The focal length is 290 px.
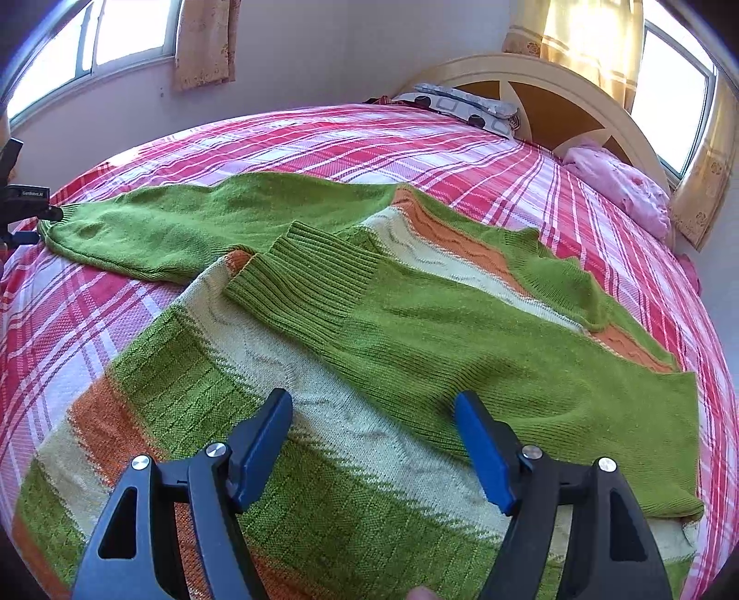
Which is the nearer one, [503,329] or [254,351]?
[254,351]

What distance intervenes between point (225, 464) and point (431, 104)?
4.802 ft

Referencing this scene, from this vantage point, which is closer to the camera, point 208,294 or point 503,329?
point 208,294

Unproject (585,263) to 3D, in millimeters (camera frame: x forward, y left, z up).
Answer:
(258, -251, 64)

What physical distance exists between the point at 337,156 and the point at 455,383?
0.331 meters

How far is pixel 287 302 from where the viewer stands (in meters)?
0.143

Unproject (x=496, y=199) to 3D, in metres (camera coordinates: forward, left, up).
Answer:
(0.315, -0.161, 0.152)

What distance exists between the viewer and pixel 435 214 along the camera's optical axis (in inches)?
9.40

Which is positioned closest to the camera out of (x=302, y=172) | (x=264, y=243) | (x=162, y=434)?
(x=162, y=434)

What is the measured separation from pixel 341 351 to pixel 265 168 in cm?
27.4

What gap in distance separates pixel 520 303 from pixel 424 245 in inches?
3.34

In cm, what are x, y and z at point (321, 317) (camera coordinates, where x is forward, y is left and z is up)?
(14.3, 2.6, 0.0)

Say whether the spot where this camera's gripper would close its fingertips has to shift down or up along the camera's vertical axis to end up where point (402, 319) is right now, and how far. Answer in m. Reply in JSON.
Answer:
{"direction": "up", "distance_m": 0.036}

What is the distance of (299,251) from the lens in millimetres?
164

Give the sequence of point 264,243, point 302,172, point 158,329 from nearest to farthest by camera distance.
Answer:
point 158,329 < point 264,243 < point 302,172

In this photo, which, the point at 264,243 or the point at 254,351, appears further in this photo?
the point at 264,243

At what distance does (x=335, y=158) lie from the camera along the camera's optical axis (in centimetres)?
32.5

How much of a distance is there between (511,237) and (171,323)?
10.64 inches

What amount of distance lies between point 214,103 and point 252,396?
1595 millimetres

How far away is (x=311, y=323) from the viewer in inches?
5.43

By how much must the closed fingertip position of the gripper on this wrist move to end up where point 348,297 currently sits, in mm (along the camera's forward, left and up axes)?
(26, 14, 48)

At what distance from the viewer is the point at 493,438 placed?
0.079 meters

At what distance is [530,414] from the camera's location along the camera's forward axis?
118 mm

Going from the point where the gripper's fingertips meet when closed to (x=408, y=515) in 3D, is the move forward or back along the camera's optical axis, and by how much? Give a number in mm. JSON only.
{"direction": "back", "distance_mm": 44}

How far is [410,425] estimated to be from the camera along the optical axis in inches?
4.33

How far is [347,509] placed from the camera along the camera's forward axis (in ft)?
0.281

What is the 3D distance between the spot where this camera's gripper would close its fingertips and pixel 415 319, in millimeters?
50
